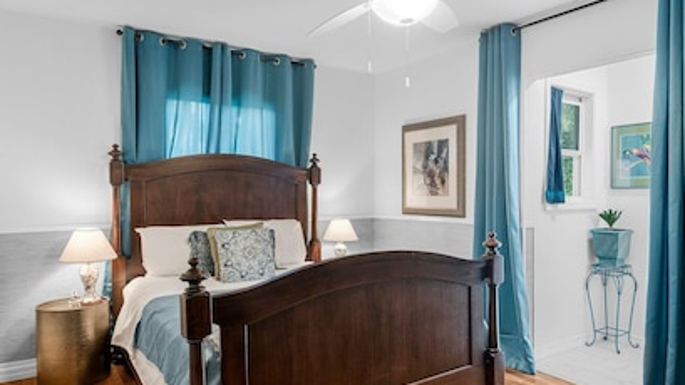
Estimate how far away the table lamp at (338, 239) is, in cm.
469.3
